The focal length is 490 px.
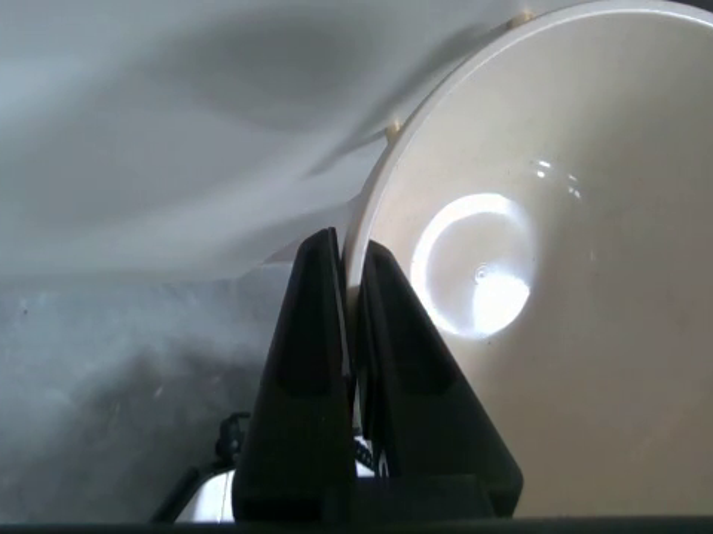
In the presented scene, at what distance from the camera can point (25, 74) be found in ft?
0.554

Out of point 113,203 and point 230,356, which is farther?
point 230,356

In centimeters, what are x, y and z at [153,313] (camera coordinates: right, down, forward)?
(-32.6, 7.5, 74.5)

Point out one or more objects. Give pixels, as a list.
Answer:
- deep cream bowl (577, 297)

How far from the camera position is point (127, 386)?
706mm

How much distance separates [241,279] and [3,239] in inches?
19.16

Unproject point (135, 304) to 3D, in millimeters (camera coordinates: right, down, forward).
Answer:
(-350, 60, 733)

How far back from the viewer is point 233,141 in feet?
0.847

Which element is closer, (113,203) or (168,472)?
(113,203)

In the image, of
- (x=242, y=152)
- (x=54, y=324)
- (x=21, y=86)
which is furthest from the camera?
(x=54, y=324)

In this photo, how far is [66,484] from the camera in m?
0.646

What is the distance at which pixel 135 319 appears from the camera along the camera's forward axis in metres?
0.729

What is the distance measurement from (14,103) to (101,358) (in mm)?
603

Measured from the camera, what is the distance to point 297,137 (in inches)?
10.51

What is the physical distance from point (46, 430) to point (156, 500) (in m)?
0.194

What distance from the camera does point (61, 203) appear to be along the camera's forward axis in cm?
30.1

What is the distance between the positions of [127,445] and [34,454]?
0.124 m

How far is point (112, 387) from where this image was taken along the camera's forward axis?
0.695 m
